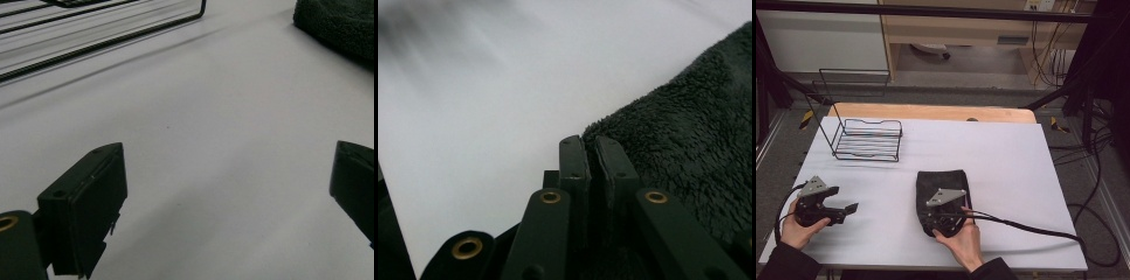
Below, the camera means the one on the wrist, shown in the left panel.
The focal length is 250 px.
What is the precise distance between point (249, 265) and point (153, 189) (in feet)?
0.211

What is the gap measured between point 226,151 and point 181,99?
5.2 centimetres

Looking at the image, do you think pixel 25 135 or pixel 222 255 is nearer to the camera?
pixel 222 255

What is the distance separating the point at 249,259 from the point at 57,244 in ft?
0.309

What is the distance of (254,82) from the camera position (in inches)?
7.84

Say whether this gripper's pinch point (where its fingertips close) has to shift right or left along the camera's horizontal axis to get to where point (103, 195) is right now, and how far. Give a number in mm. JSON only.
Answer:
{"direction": "left", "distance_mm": 41}

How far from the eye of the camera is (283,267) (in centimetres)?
12.4

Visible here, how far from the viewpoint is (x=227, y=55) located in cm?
21.6

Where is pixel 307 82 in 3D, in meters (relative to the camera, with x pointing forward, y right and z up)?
(0.202, 0.099, 0.048)

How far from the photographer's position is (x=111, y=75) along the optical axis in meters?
0.197

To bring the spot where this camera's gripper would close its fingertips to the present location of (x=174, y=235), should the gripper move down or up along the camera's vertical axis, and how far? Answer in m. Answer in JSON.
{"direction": "down", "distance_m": 0.042}

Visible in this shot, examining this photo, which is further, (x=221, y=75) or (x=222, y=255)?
(x=221, y=75)

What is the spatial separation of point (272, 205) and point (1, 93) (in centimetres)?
19.4

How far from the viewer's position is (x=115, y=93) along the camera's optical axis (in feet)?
0.610

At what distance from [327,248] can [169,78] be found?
0.153 metres

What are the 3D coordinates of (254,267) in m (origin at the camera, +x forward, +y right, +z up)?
(0.124, 0.033, -0.063)

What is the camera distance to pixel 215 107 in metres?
0.182

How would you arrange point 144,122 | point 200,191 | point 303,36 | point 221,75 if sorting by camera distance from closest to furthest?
point 200,191, point 144,122, point 221,75, point 303,36

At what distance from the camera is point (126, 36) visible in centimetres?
22.4

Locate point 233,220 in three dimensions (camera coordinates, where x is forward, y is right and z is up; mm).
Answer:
(136, 25, -44)

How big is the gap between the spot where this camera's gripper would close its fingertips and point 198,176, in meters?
0.042

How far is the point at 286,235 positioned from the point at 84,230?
4.20 inches

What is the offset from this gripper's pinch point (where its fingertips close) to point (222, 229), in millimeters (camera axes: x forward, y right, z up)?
(21, 3, -40)

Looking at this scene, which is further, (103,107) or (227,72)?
(227,72)

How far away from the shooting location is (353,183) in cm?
7.9

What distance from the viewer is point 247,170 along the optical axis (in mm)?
154

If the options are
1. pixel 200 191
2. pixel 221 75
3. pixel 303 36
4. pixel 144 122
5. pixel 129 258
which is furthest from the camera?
pixel 303 36
